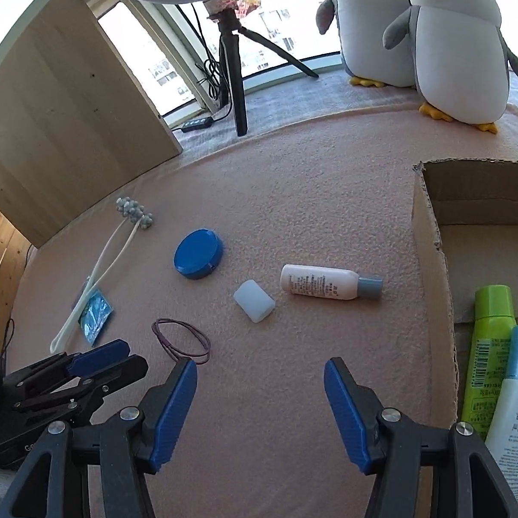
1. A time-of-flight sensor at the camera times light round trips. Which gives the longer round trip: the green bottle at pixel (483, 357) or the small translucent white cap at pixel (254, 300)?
the small translucent white cap
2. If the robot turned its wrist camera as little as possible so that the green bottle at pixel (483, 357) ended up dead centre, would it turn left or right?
right
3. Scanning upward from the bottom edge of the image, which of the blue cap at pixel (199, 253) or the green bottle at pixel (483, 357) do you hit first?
the green bottle
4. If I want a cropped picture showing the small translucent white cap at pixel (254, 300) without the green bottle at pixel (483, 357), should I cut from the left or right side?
right
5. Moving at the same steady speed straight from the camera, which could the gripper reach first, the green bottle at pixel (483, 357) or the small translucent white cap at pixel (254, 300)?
the green bottle
